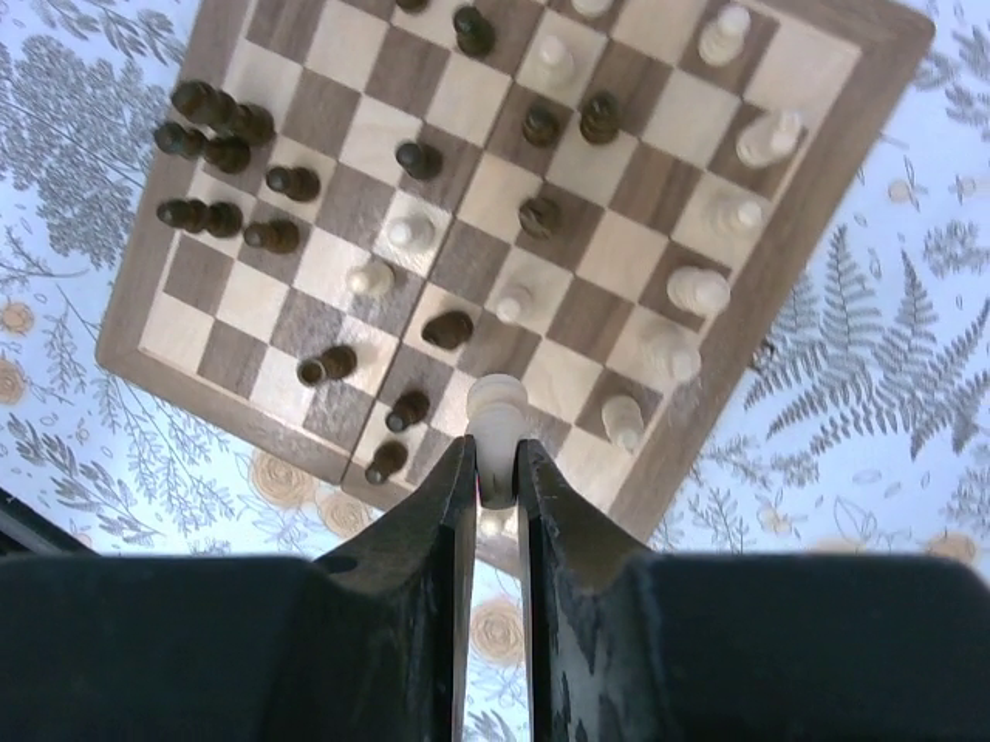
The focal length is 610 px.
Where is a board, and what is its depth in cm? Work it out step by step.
Position in the image: (211, 323)
Opposite edges: (144, 194), (797, 273)
Apparent span = sqrt((797 - 144)^2 + (273 - 194)^2) = 658 px
True span: about 29.9 cm
Distance = focal length * true span / apparent span = 610 * 29.9 / 658 = 27.7 cm
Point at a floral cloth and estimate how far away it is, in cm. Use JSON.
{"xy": [854, 447], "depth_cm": 28.7}
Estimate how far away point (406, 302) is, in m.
0.277
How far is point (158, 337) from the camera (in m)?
0.298
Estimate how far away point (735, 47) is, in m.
0.227
